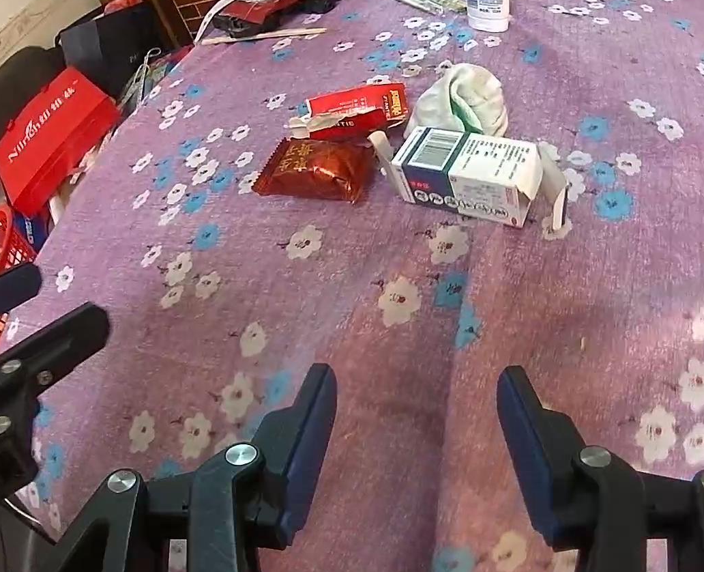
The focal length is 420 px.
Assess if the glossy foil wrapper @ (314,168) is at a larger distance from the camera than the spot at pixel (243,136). no
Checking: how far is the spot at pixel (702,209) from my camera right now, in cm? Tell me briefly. The spot at pixel (702,209) appears at a camera distance of 19.3 centimeters.
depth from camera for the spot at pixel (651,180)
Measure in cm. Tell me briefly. The spot at pixel (651,180) has a depth from the camera of 21.5 centimeters.
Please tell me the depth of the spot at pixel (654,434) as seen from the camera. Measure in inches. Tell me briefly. The range from the camera to the spot at pixel (654,434) is 5.9 inches.
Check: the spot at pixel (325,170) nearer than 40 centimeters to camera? yes
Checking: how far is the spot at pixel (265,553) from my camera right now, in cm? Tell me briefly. The distance between the lens and the spot at pixel (265,553) is 17.1 centimeters.
